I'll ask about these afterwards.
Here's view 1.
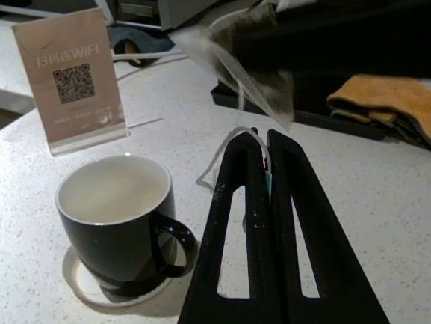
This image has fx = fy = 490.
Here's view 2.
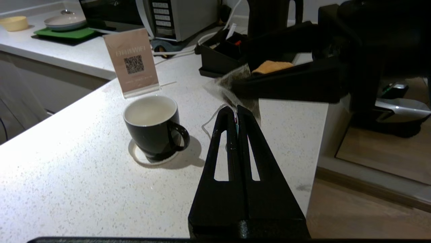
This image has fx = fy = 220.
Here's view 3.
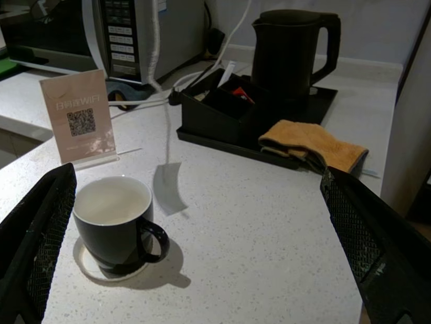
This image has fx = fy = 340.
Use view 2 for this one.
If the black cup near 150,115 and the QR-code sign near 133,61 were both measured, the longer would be the black cup.
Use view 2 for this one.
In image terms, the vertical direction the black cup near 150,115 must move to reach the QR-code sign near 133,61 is up.
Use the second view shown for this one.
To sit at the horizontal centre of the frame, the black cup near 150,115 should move right.
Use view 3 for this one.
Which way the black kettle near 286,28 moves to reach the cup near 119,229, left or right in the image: left.
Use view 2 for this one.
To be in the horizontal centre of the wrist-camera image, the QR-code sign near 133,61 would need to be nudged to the right.
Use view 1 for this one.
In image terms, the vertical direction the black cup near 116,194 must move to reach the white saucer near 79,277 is down.
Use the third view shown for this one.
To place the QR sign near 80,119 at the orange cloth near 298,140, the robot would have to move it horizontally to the right in the image.
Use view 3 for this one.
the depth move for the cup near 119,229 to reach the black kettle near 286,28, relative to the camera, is farther
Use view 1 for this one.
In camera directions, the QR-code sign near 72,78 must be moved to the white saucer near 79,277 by 1.9 in right, 7.9 in down and 5.6 in back.
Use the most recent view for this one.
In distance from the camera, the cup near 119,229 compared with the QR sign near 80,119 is closer.
